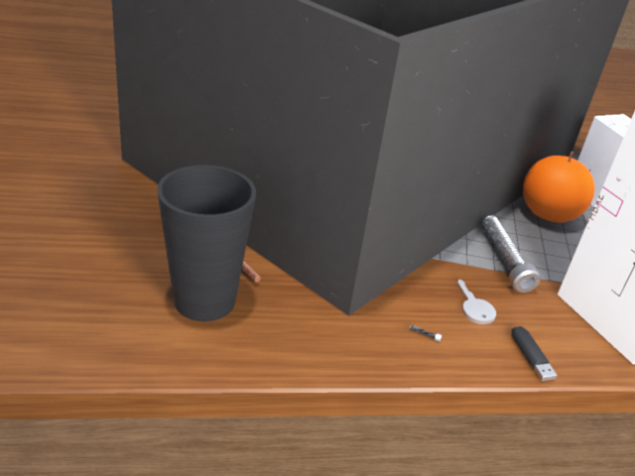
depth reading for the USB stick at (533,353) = 503 mm.
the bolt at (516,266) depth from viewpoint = 577 mm.
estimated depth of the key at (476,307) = 547 mm.
